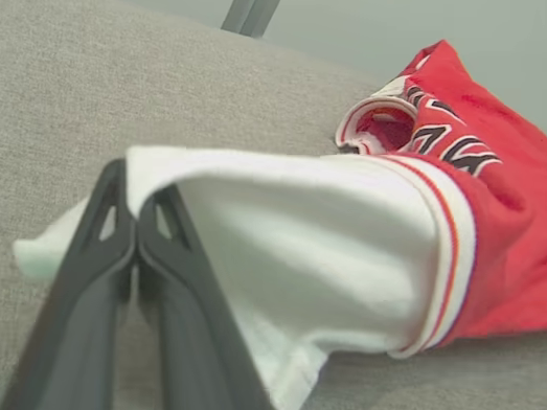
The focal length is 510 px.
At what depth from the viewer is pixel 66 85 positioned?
248mm

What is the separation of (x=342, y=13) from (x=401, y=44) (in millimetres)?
99

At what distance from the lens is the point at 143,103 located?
0.886ft

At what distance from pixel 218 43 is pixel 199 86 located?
0.249ft

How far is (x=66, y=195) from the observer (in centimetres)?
19.9

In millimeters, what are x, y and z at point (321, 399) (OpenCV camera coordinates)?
(16, 70, 204)

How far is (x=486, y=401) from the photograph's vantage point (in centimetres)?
24.8

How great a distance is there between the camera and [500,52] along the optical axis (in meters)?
0.773

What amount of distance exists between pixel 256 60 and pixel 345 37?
0.349 metres

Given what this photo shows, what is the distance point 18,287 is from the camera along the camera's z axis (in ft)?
0.537

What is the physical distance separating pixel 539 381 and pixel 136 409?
19.3 centimetres

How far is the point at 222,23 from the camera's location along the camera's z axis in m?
0.627

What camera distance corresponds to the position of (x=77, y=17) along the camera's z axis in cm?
30.7

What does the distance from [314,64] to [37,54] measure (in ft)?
0.741

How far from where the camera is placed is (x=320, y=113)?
35.6 centimetres

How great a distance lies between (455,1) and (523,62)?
155 mm

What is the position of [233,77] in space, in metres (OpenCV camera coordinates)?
(-0.025, -0.084, 0.342)

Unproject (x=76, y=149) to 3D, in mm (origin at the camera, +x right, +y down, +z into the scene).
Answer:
(-87, -25, 220)
